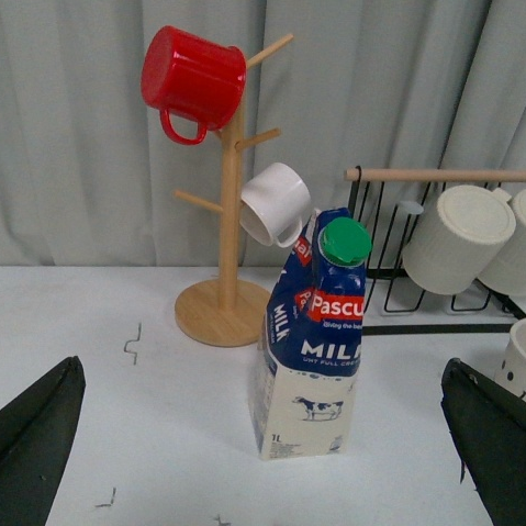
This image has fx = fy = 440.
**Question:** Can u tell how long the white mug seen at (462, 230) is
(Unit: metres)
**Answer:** 0.122m.

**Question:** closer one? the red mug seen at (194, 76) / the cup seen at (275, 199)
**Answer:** The red mug.

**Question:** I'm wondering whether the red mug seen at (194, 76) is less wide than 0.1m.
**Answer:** Yes.

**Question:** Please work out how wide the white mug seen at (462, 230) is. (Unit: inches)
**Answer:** 3.0in.

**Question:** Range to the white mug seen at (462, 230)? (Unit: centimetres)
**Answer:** 41.5cm.

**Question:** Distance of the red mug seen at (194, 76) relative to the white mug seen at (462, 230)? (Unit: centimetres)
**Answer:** 28.6cm.

